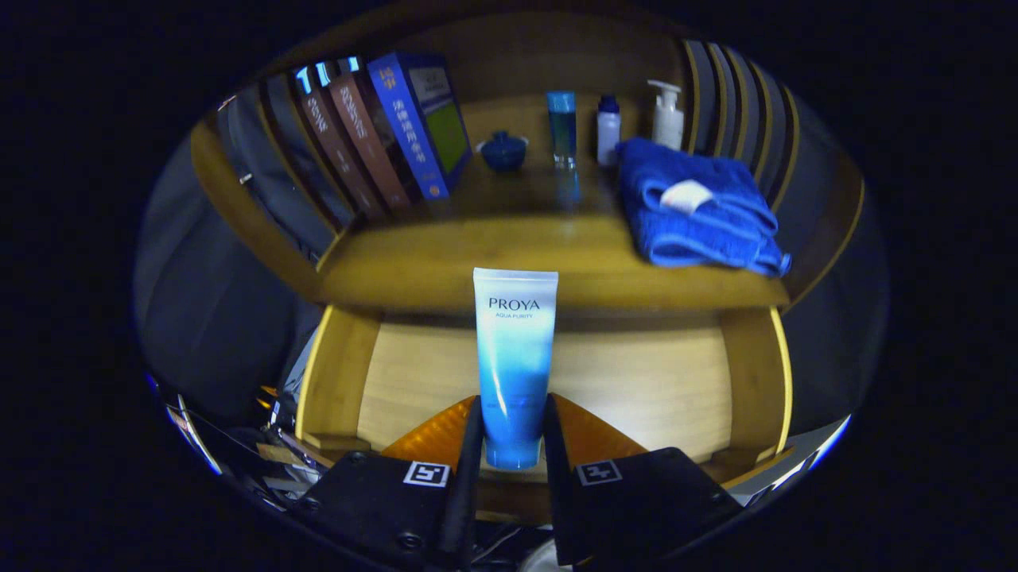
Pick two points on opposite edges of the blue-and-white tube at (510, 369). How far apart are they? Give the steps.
True size ~ 3.6 cm
Edge pixels: (478, 368), (549, 372)
Size in the image = sqrt((549 - 478)**2 + (372 - 368)**2) = 71 px
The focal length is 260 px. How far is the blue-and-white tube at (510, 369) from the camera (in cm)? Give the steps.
Distance = focal length * true size / size in the image = 260 * 3.6 / 71 = 13.2 cm
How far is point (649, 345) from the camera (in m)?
0.27
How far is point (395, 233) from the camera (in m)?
0.29
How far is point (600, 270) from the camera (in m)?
0.21
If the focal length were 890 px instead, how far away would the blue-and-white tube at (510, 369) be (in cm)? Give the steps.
Distance = focal length * true size / size in the image = 890 * 3.6 / 71 = 45.1 cm
